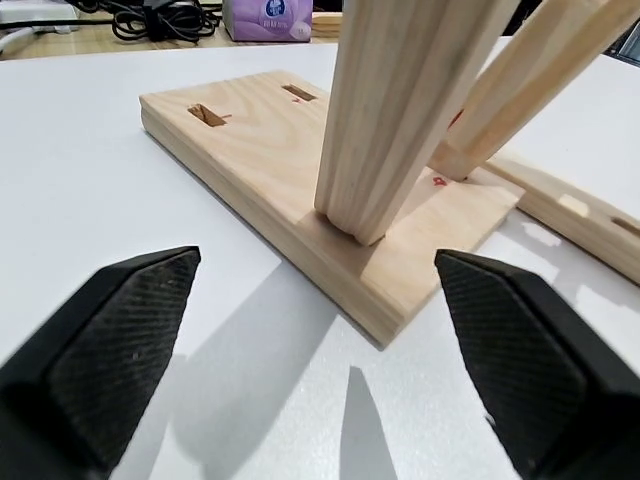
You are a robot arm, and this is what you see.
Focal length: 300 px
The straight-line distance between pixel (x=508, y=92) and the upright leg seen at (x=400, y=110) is 10.7 cm.
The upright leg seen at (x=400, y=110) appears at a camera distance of 9.2 cm.
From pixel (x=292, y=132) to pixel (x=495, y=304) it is 18.2 cm.
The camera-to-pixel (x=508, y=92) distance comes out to 15.9 cm.
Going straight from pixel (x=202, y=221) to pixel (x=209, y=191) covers 3.1 cm.
